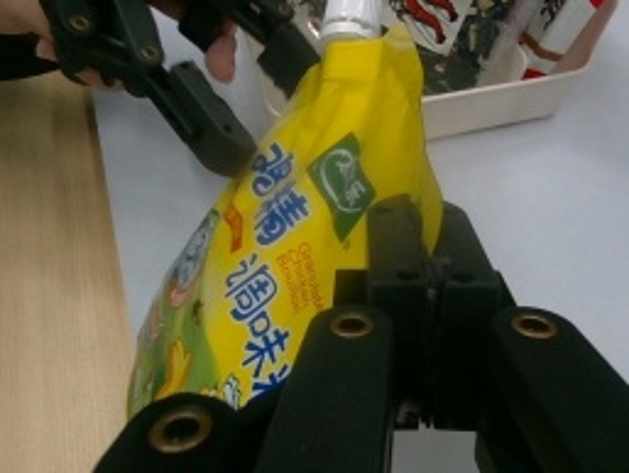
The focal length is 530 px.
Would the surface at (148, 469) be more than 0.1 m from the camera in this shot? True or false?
False
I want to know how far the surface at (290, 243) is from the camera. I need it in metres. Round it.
Estimated at 0.11 m.
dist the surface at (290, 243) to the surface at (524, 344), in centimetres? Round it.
I get 6 cm.
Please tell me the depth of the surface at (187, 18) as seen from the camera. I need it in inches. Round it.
Approximately 10 in.
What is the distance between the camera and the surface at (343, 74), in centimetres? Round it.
12 cm, roughly.
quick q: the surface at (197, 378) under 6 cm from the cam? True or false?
False
